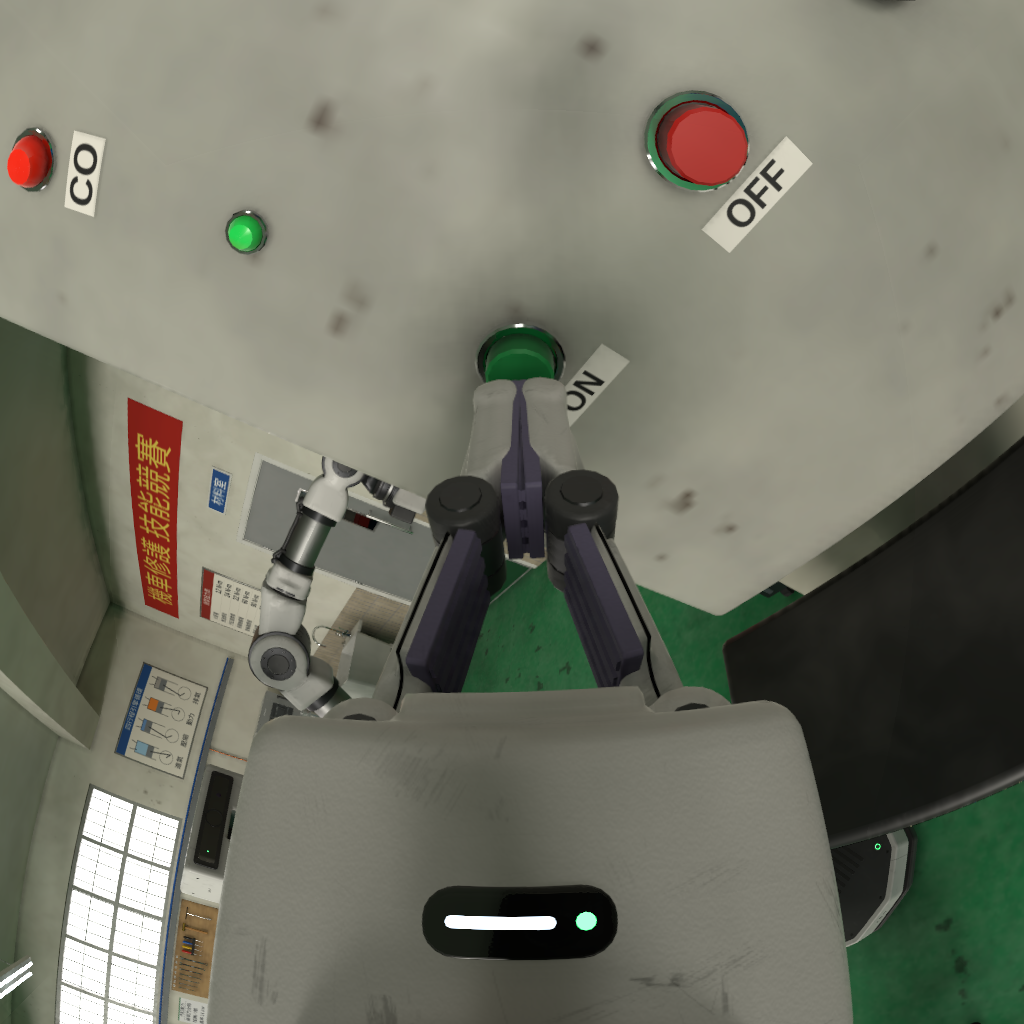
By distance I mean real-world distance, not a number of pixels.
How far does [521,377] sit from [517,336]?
1.3 centimetres

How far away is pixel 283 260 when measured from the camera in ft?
0.45

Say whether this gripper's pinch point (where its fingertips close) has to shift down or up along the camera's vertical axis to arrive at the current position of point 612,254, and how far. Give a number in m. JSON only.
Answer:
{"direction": "up", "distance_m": 0.058}

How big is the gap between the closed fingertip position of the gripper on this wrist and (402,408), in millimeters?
68

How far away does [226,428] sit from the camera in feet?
9.08

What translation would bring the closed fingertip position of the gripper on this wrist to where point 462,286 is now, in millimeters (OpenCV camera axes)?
(-18, -51, 11)

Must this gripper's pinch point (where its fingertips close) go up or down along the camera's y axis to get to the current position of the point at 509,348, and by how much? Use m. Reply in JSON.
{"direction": "up", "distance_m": 0.032}

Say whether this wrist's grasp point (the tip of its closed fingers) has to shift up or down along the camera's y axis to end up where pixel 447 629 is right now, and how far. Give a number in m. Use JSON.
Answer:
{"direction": "down", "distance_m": 0.038}

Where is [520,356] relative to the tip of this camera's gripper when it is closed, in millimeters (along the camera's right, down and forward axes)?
(0, -29, 16)

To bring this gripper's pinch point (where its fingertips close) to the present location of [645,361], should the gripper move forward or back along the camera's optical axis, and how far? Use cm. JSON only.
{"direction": "forward", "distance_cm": 2.9}

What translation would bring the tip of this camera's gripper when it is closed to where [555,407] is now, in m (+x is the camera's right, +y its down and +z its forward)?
(0.008, -0.008, -0.010)

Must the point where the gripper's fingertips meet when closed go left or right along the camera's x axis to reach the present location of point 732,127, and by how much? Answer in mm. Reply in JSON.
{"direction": "right", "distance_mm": 52}

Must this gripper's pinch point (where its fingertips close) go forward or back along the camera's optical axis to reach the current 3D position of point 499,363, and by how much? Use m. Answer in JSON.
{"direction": "forward", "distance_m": 0.018}

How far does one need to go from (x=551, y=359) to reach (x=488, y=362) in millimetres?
20

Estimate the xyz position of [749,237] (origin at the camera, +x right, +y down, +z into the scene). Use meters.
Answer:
(0.071, -0.082, 0.127)

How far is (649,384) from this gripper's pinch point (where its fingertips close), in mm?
64

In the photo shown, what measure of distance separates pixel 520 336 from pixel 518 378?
0.54 inches

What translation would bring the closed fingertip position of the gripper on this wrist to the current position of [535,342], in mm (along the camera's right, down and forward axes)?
(5, -35, 20)

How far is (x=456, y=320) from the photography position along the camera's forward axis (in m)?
0.16

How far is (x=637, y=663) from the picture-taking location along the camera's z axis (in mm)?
78
